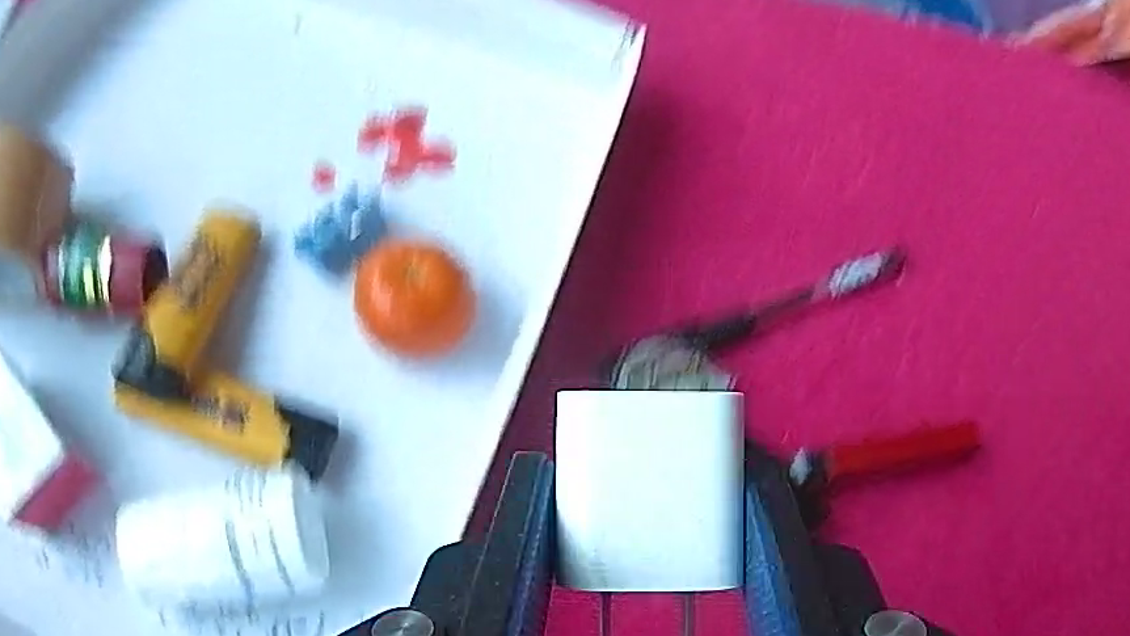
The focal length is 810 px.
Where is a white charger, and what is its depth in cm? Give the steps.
Pixel: (649, 488)
Endpoints: (648, 391), (648, 593)
Apparent size = 593 - 391 = 202 px
True size ≈ 2.7 cm
Depth = focal length × true size / apparent size = 810 × 2.7 / 202 = 10.8 cm
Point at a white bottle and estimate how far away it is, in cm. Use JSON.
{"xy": [220, 547], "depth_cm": 19.2}
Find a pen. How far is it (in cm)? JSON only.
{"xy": [804, 298], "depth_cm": 31.7}
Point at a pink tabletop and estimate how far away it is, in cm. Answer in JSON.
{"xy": [981, 219], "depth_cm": 36.9}
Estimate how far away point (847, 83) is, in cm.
39.2
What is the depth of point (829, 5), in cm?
42.1
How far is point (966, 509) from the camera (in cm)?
29.3
